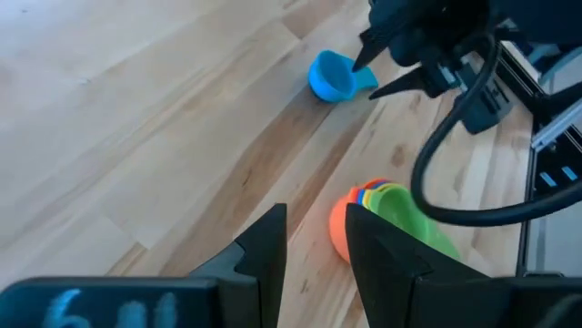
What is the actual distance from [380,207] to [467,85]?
0.122 metres

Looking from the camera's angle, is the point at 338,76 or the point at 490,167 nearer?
the point at 338,76

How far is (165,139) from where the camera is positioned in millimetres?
259

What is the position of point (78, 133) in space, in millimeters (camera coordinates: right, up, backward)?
(-169, 26, -230)

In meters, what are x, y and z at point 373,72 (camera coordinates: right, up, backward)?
(0.117, 0.137, -0.429)

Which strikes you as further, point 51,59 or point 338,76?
point 338,76

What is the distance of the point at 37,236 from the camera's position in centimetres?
19.8

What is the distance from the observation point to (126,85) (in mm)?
259

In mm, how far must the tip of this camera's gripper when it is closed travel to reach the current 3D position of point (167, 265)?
169

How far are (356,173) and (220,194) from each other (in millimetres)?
164

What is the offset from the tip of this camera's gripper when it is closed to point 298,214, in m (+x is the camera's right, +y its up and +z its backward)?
(-0.004, -0.029, -0.185)

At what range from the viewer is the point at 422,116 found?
1.468 ft

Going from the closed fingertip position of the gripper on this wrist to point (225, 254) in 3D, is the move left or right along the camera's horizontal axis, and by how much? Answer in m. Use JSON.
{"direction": "left", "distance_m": 0.026}

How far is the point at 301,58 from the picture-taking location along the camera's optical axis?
369 millimetres

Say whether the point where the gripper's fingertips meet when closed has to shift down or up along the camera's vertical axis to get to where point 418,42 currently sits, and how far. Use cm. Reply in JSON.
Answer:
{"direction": "up", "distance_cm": 10.3}

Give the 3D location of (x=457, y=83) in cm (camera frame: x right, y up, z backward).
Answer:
(13.1, 6.6, -23.2)

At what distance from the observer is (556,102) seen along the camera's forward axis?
2.011 feet

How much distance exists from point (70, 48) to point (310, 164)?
24.1cm

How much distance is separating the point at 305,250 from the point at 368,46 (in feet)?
0.663

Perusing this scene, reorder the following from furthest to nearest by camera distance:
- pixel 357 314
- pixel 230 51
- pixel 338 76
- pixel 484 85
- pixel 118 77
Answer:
pixel 338 76, pixel 230 51, pixel 357 314, pixel 118 77, pixel 484 85

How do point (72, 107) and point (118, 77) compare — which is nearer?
point (72, 107)

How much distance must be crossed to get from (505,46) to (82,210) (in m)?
0.815

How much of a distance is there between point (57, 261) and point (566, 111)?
0.830 meters

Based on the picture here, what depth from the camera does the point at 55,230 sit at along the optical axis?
0.667 ft

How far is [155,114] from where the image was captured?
10.32 inches

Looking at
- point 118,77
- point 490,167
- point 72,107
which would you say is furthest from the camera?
point 490,167

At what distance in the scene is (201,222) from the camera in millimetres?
249
